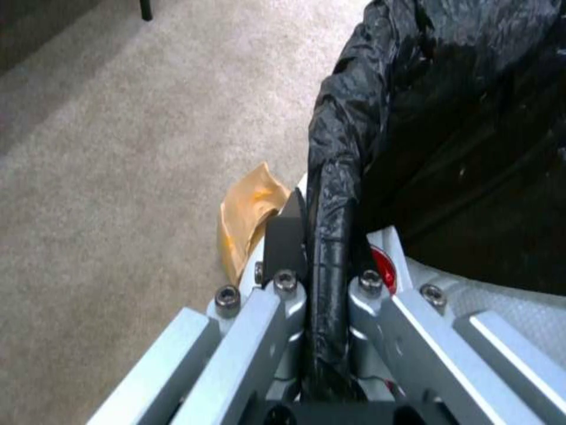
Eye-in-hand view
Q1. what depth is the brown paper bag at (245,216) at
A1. 47.0 cm

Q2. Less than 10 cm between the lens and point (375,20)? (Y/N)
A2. N

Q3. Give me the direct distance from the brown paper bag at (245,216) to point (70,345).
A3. 28.0 cm

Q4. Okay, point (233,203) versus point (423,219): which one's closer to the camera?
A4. point (423,219)

